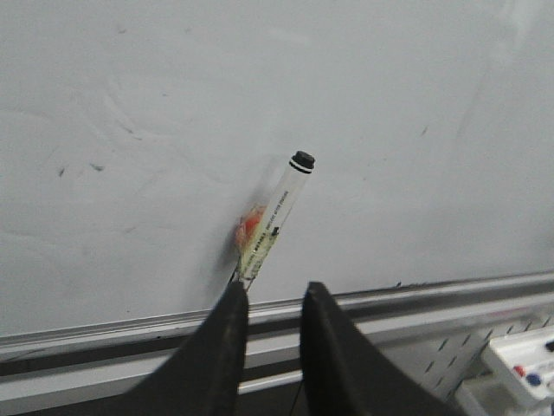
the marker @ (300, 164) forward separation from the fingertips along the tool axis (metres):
0.148
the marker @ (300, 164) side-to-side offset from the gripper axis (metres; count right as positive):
0.016
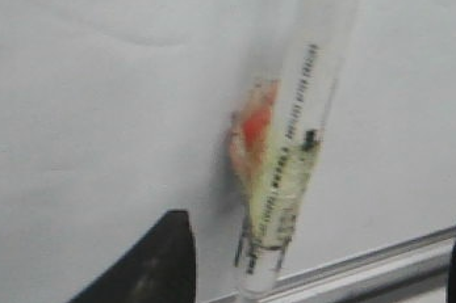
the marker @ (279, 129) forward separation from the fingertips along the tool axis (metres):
0.066
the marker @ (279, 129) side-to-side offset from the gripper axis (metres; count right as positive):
-0.012
